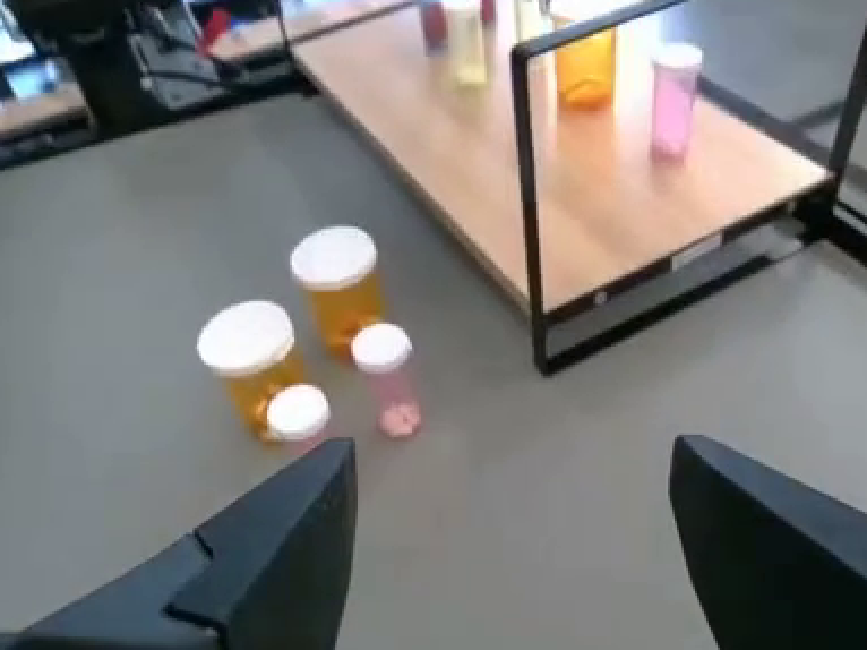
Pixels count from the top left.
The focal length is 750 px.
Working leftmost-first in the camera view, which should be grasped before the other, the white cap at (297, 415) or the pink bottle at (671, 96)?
the white cap
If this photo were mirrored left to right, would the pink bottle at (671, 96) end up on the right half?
no
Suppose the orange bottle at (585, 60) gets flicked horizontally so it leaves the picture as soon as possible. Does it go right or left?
right
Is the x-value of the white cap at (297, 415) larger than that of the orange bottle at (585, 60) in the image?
no
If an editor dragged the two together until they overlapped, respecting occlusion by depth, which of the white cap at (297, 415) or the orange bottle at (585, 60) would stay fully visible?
the white cap
